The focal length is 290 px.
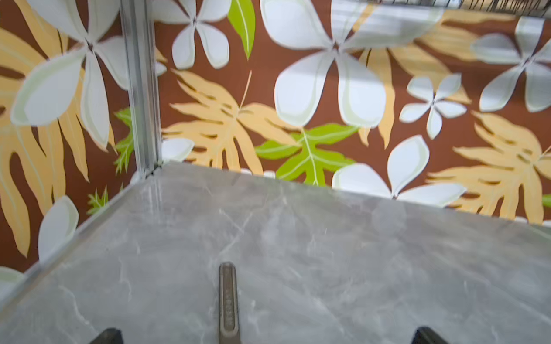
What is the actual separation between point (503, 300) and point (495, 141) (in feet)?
0.837

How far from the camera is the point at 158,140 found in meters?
0.561

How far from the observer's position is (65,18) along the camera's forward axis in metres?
0.355

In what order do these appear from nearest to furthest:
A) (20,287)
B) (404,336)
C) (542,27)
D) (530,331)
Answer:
(404,336) < (530,331) < (20,287) < (542,27)

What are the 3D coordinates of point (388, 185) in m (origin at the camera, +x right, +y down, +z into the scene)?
(0.207, 0.024, 0.550)

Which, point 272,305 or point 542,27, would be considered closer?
point 272,305

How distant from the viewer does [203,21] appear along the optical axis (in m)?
0.481

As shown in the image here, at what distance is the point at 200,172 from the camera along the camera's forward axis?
1.745 feet

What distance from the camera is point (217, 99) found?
20.83 inches

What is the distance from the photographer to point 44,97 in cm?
34.0

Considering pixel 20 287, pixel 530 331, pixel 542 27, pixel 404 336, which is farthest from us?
pixel 542 27

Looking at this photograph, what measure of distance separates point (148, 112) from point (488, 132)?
576mm

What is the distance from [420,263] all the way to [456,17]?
0.329 metres

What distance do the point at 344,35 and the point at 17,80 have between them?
16.74 inches

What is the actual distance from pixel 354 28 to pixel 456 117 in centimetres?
21.4

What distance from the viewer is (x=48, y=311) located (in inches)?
10.41

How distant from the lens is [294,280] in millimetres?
334

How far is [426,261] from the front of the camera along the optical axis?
393 mm

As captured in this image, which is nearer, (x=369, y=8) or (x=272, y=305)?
(x=272, y=305)

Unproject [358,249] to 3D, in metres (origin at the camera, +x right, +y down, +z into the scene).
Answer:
(0.112, 0.098, 0.397)

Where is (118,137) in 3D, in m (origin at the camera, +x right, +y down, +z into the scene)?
(-0.268, -0.054, 0.494)

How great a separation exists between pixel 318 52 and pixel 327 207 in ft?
0.761

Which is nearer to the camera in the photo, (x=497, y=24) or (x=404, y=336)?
(x=404, y=336)
